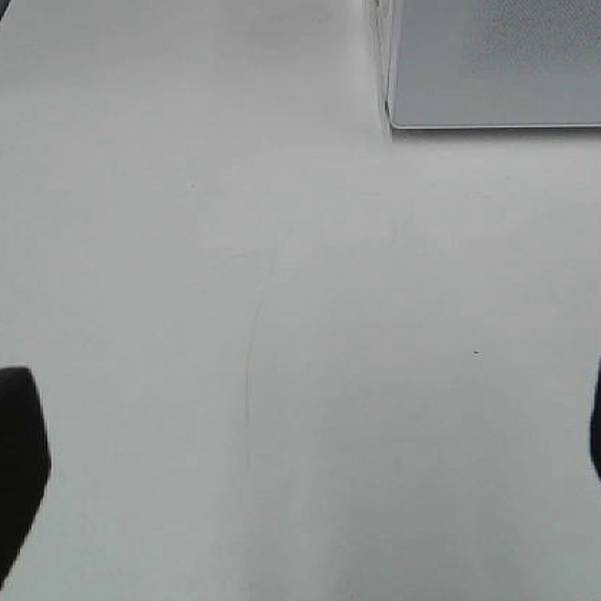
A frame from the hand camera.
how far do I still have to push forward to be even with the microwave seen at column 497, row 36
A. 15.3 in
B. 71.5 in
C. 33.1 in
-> A
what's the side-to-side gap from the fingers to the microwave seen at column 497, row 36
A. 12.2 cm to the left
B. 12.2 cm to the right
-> B
